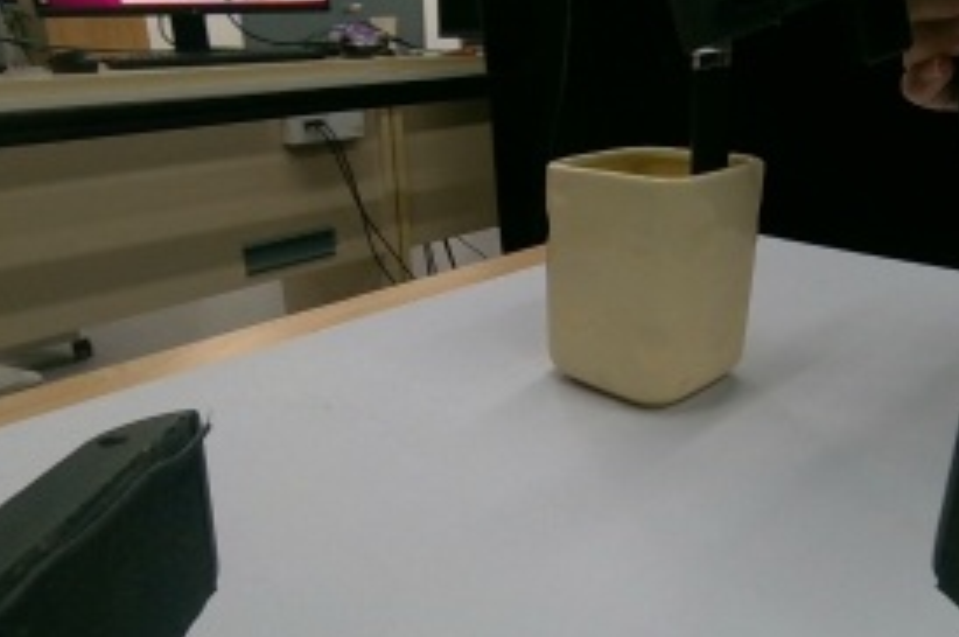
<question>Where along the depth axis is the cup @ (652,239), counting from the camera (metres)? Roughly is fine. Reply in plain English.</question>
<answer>The camera sees the cup @ (652,239) at a depth of 0.32 metres.</answer>
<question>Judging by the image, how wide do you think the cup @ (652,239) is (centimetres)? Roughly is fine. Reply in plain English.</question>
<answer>To grasp the cup @ (652,239), the gripper must open about 10 centimetres.</answer>
